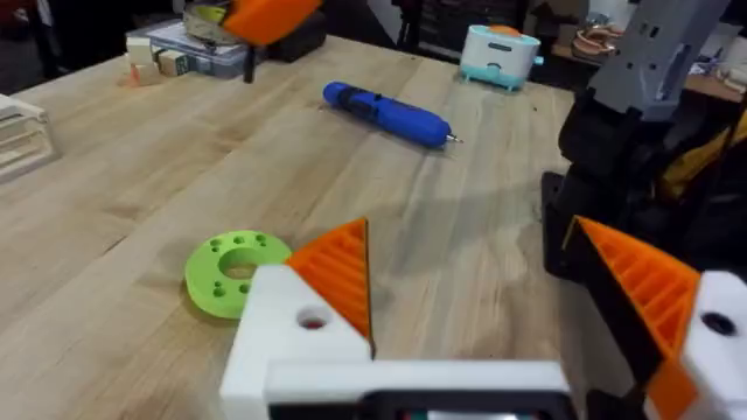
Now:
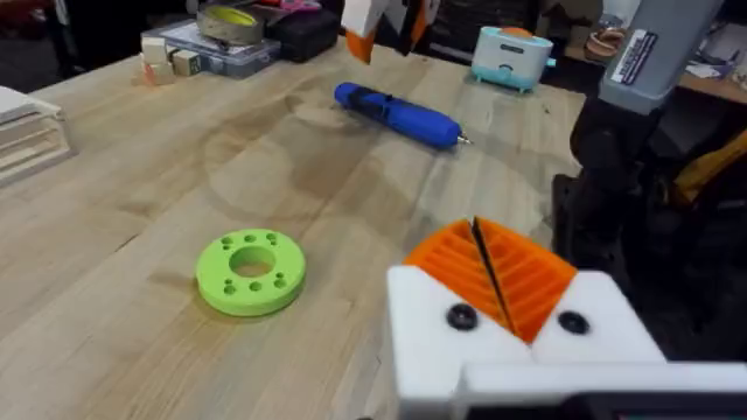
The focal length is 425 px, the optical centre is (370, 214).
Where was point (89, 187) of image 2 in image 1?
[74, 190]
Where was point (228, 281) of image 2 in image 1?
[217, 284]
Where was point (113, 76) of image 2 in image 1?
[98, 77]
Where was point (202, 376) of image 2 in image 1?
[192, 380]
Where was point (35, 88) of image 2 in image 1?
[17, 89]
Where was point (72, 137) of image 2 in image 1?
[56, 139]
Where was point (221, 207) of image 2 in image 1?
[209, 208]
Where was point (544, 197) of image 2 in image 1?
[533, 195]
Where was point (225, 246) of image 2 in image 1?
[214, 248]
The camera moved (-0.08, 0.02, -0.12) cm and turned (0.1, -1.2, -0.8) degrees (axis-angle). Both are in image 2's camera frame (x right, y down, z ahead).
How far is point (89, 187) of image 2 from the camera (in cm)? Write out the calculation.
Match in image 1: (74, 190)
Lens distortion: small
Without the rotation = (74, 190) rotated by (-0.1, 1.2, 0.8) degrees = (87, 187)
Parallax in x = 87 - 89 = -2 px, too small to triangulate
Estimated depth ≈ 43.5 cm
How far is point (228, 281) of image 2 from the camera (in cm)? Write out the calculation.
Match in image 1: (217, 284)
Lens distortion: small
Without the rotation = (217, 284) rotated by (-0.1, 1.2, 0.8) degrees = (226, 282)
Parallax in x = 226 - 228 = -2 px, too small to triangulate
Estimated depth ≈ 33.9 cm
